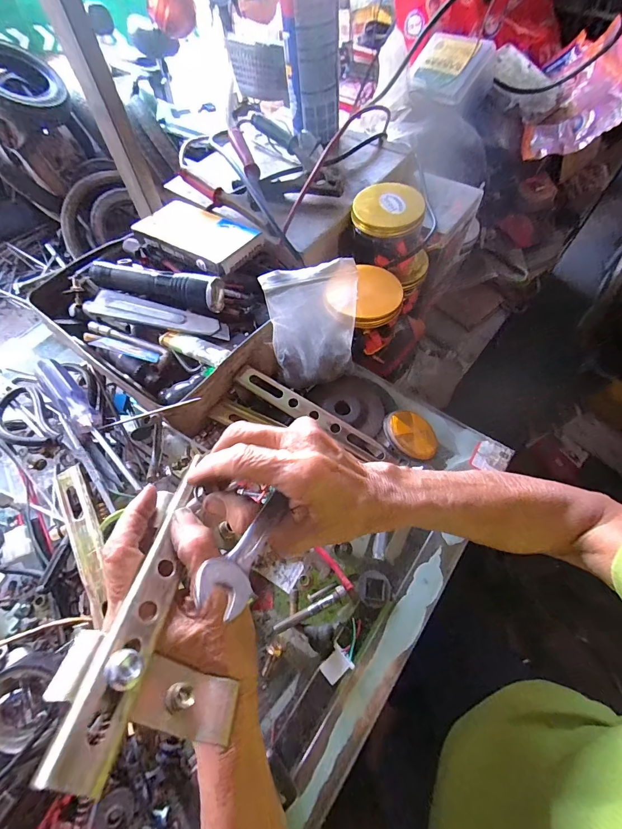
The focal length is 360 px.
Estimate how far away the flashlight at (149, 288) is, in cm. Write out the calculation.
Endpoints: (87, 273), (224, 298)
True span ≈ 14.8 cm
Apparent span = sqrt((224 - 87)^2 + (298 - 273)^2) = 139 px
Distance = focal length * true span / apparent span = 360 * 14.8 / 139 = 38.3 cm
